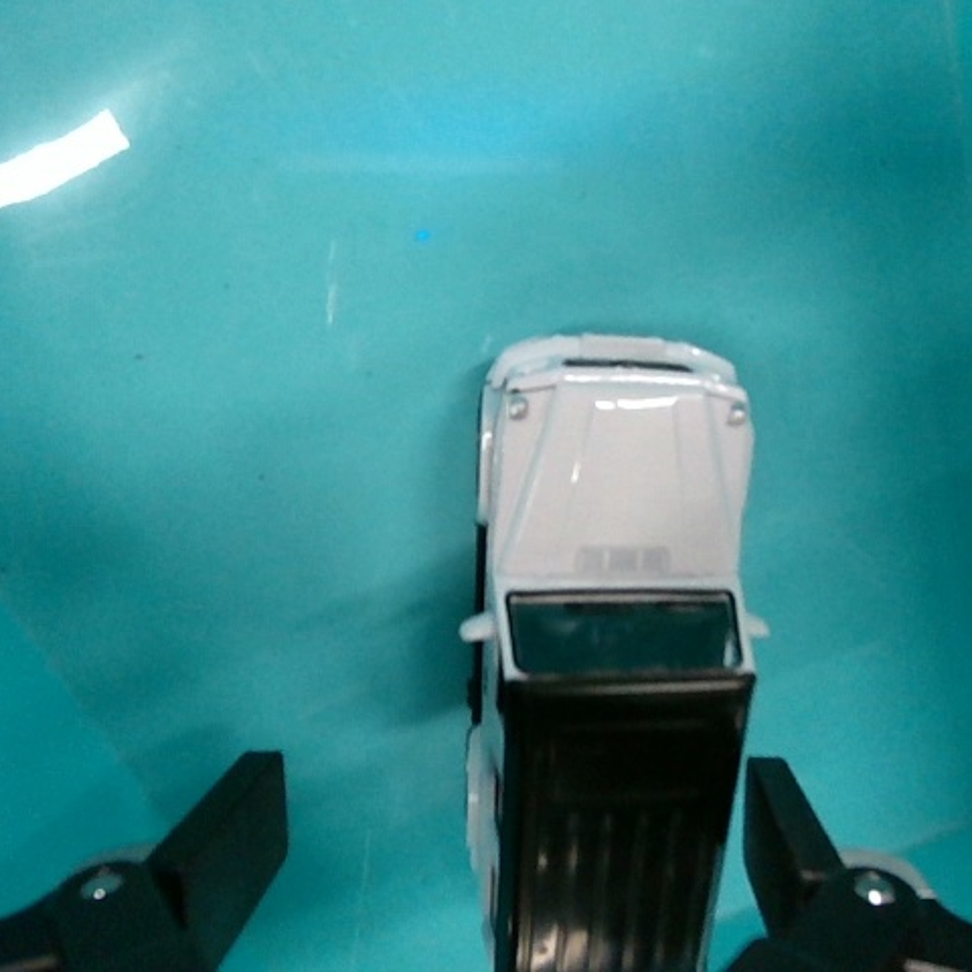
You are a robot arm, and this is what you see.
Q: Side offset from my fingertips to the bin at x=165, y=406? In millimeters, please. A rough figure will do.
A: 69 mm left
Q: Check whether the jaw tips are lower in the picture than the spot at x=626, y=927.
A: no
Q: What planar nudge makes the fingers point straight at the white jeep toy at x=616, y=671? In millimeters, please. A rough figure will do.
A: 18 mm right / 33 mm up
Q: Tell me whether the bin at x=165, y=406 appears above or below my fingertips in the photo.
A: above
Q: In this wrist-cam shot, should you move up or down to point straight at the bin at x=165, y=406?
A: up
